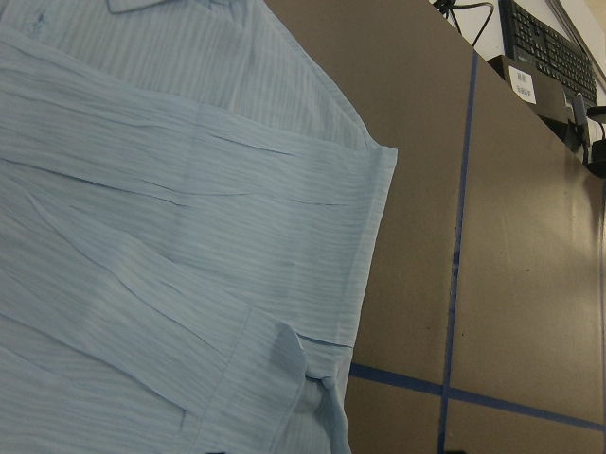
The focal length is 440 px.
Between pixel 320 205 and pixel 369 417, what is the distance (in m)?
0.169

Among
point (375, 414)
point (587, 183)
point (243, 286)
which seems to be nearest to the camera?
point (243, 286)

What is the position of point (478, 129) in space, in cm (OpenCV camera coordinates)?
(20.6, -11.8, 51.8)

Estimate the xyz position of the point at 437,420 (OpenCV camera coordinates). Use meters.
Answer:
(0.120, 0.170, 0.392)

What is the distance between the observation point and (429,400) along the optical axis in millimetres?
390

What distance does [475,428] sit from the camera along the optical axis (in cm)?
42.8

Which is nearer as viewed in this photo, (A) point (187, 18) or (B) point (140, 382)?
(B) point (140, 382)

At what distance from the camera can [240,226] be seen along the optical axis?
290 mm

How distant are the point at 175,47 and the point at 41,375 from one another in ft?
0.669

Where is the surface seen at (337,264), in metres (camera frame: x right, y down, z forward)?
(0.026, 0.026, 0.334)

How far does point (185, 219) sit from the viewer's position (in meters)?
0.266

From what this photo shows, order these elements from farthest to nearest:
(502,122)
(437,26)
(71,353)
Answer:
(502,122)
(437,26)
(71,353)

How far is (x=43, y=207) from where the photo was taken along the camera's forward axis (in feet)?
0.717

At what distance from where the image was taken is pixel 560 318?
58.5 centimetres

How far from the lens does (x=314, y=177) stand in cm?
33.7

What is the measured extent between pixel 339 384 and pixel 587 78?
3.515ft

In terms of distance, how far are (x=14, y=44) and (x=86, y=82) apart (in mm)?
36

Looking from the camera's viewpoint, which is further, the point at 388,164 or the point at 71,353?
the point at 388,164

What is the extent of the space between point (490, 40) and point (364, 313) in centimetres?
66.3

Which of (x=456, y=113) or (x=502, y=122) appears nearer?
(x=456, y=113)

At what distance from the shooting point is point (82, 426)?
0.215 m

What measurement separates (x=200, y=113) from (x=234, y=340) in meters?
0.146

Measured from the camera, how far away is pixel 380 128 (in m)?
0.401
